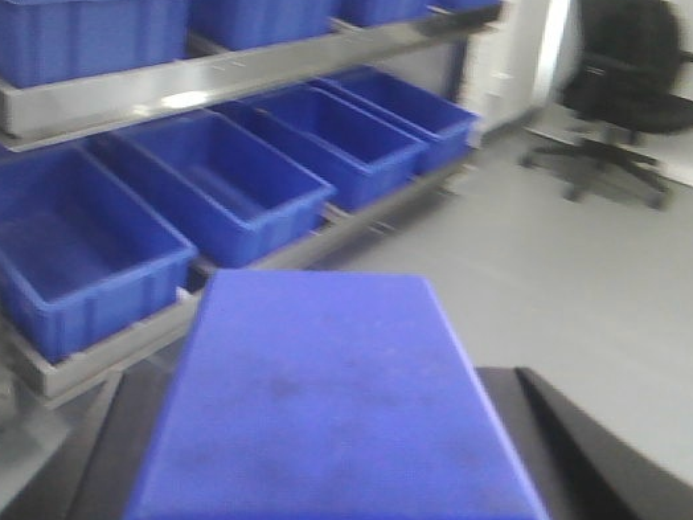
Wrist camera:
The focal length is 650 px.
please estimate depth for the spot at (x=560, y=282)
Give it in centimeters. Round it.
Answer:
219 cm.
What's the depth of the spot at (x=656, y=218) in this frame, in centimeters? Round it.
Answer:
275 cm.
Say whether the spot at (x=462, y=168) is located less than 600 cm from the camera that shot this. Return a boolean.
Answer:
True
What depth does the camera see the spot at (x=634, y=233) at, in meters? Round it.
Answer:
2.59 m.
